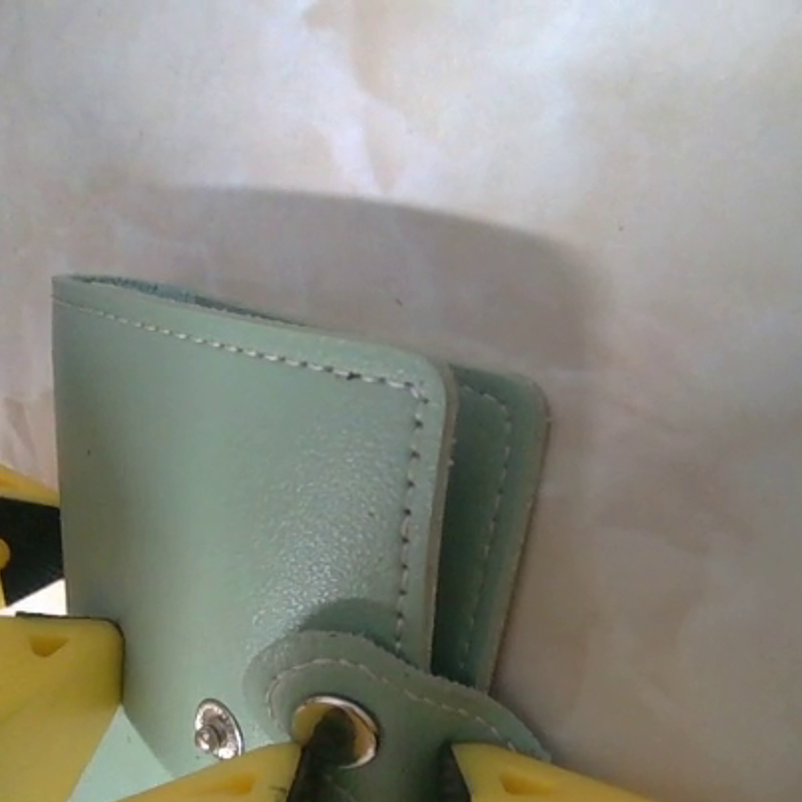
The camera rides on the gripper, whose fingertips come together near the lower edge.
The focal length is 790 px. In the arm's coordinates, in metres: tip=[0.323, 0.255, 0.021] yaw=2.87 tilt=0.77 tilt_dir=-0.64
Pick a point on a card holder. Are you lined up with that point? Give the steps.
Card holder: pixel (239, 498)
Where the gripper would land if lowered straight down: (383, 781)
Offset right in the image ≈ -0.016 m
Offset up in the image ≈ 0.033 m
Image right, in the arm's axes = (cos(yaw), sin(yaw)) = (cos(2.87), sin(2.87)) = (-0.963, 0.268)
Image up, in the arm's axes = (-sin(yaw), cos(yaw)) = (-0.268, -0.963)
Move = offset right × image right + offset up × image up = -0.016 × (-0.963, 0.268) + 0.033 × (-0.268, -0.963) = (0.007, -0.036) m
New position = tip + move = (0.323, 0.255) + (0.007, -0.036) = (0.330, 0.219) m
Distance to move = √(0.007² + (-0.036)²) = 0.037 m
Lined up (within 0.02 m)? 0.037 ≥ 0.02, so no
